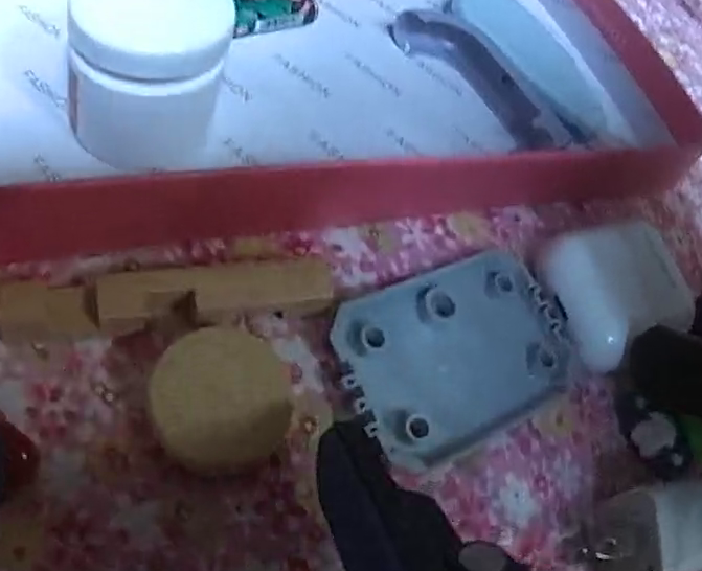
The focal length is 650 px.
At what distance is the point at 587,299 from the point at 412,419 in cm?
6.5

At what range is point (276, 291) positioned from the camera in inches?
5.75

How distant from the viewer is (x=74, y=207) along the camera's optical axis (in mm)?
125

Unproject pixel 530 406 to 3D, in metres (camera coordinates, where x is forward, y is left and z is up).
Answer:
(0.161, -0.048, -0.031)

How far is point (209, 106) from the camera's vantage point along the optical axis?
159 mm

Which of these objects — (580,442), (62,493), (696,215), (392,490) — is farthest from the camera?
(696,215)

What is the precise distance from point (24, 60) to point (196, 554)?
15.0cm

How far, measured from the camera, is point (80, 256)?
5.65 inches

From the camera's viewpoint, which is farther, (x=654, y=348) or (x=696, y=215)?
(x=696, y=215)

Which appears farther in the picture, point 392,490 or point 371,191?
point 371,191

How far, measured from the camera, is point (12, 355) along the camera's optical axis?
12.8 centimetres

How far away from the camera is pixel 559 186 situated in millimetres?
197

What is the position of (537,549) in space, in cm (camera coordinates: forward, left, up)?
(14.7, -5.0, -6.4)

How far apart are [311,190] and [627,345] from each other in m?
0.099

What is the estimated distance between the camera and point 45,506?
11.5 cm

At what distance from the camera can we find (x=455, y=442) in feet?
0.489

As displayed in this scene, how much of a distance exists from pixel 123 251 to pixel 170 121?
3.4 cm

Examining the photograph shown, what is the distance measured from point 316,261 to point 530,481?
0.079 meters

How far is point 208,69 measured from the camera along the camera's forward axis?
0.470 feet

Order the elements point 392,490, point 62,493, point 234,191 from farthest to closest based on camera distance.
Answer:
point 234,191 > point 62,493 > point 392,490

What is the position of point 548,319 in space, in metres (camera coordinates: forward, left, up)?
(0.175, -0.057, -0.009)

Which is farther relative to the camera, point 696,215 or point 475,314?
point 696,215

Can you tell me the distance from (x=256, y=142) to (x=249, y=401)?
81mm
